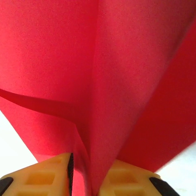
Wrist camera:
the paper plane at x=72, y=61 lateral offset from the fingertips: left by 5 mm
Hand cam up/down from the tool axis for the paper plane at x=72, y=61: up
the paper plane at x=72, y=61 forward separation from fingertips along the gripper's pointing direction: 13 mm
